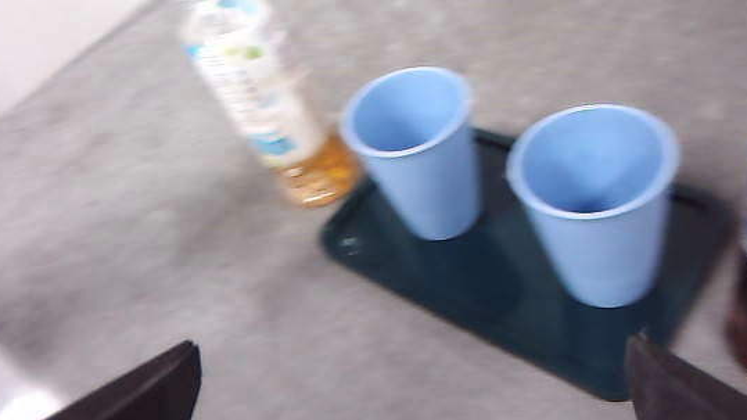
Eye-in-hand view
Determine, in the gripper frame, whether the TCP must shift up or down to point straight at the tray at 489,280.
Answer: down
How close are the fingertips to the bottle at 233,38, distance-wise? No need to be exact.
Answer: ~35 cm
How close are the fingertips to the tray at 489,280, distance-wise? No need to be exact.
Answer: ~31 cm
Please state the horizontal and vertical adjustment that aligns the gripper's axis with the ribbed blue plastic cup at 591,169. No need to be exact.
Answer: right 11 cm and down 4 cm
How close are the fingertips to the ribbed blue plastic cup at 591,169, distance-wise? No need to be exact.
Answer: ~28 cm
